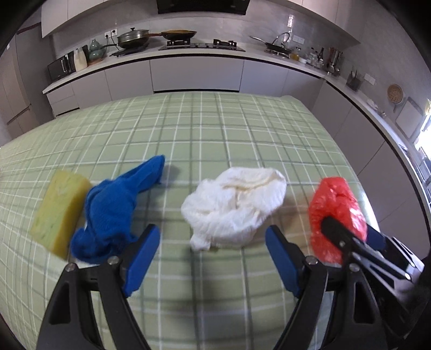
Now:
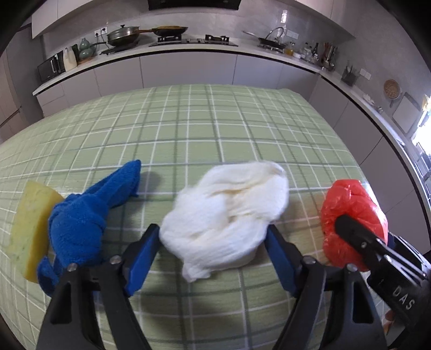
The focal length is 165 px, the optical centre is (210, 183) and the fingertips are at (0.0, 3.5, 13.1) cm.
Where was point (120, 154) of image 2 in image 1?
[143, 150]
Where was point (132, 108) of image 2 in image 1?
[150, 112]
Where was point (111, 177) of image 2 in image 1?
[139, 168]
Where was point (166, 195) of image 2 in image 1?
[184, 184]
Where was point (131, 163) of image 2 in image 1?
[157, 157]
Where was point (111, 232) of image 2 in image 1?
[138, 211]
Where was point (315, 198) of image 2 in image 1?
[306, 193]
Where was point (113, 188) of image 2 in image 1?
[142, 177]
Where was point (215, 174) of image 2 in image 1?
[228, 173]
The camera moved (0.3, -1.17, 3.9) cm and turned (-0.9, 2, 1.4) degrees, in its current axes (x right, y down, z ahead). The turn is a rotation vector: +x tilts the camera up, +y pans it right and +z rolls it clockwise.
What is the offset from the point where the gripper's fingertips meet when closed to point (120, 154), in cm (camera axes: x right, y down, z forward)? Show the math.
Same point in image 1: (143, 150)
Lens distortion: too large to triangulate
Estimated depth ≈ 16.0 cm
Right of the camera ≈ -9.9 cm
Down from the camera ≈ -3.2 cm
Offset = (right, down, depth) - fingertips = (-9.9, -3.2, 16.0) - (0.0, 3.5, 13.1) = (-9.9, -6.7, 2.9) cm
If I closed now, would that point be between the fingertips? no
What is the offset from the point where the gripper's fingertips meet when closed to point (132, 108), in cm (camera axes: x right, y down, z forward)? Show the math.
Same point in image 1: (150, 112)
Lens distortion: too large to triangulate
Estimated depth ≈ 21.4 cm
Right of the camera ≈ -12.0 cm
Down from the camera ≈ -11.6 cm
Offset = (right, down, depth) - fingertips = (-12.0, -11.6, 21.4) - (0.0, 3.5, 13.1) = (-12.0, -15.1, 8.3) cm
If I closed now, would that point be between the fingertips? no
